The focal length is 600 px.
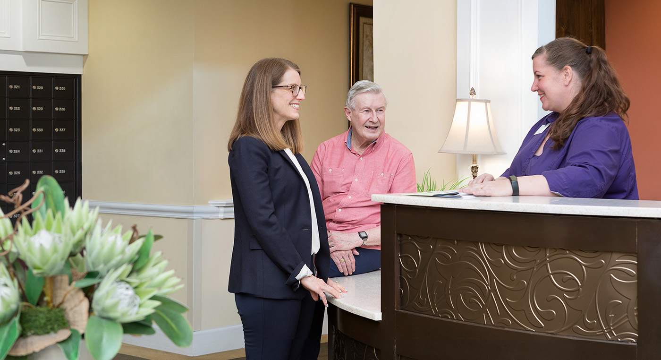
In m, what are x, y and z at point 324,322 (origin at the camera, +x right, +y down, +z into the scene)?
(-0.05, 1.17, 4.90)

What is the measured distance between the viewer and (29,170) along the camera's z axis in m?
4.62

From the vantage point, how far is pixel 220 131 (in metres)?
4.46

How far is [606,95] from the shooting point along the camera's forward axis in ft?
6.65

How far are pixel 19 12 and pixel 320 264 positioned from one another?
3.49 meters

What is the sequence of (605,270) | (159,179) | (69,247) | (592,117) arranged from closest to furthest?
1. (69,247)
2. (605,270)
3. (592,117)
4. (159,179)

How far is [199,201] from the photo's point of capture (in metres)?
4.36

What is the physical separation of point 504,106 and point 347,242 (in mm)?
1326

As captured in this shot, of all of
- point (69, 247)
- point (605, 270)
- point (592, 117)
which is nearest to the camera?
point (69, 247)

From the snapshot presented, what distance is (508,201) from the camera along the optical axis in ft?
5.81

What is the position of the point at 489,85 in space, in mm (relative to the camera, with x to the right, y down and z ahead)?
(895, -529, 3352)

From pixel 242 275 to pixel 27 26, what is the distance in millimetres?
3400

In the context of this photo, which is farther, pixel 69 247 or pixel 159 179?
pixel 159 179

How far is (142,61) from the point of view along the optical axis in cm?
455

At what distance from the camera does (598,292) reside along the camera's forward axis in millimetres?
1602

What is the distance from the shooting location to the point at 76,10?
15.4ft

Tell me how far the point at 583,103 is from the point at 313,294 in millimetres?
1161

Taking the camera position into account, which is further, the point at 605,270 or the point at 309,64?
the point at 309,64

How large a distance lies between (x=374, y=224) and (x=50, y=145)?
3.20 meters

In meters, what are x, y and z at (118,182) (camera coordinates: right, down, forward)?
(-1.68, 0.02, 4.73)

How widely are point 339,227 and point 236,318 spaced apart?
2187 millimetres

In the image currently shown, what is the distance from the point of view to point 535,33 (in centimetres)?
317

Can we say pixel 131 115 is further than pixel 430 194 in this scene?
Yes
